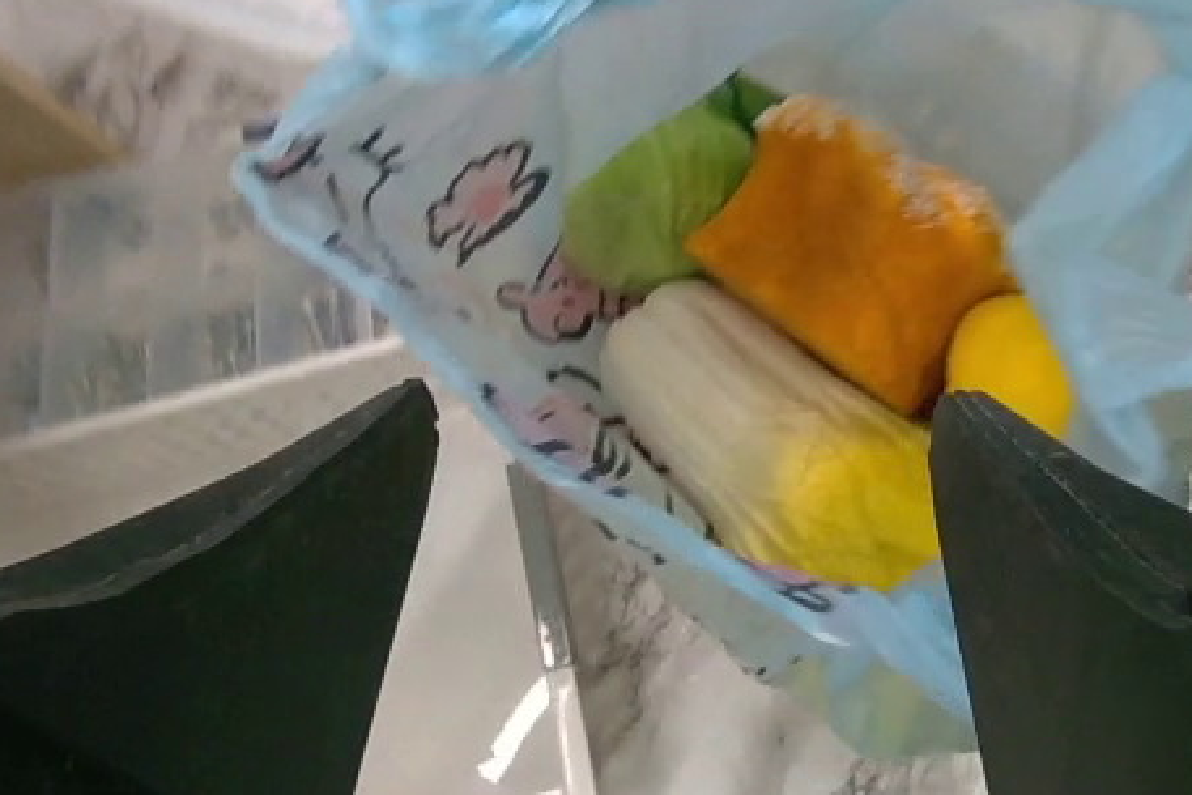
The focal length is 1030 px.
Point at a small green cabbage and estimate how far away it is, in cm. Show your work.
Location: (646, 200)
Edge pixels: (606, 292), (701, 97)
Size in the image = √((701 - 606)² + (292 - 97)²) = 217 px
Actual size ≈ 9.4 cm
Depth = focal length × actual size / size in the image = 1030 × 9.4 / 217 = 44.6 cm
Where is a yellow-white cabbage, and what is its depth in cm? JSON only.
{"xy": [751, 435], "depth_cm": 40.4}
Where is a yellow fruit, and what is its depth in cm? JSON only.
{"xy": [1012, 364], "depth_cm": 35.9}
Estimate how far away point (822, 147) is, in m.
0.37
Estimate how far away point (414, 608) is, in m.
0.46
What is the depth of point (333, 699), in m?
0.11
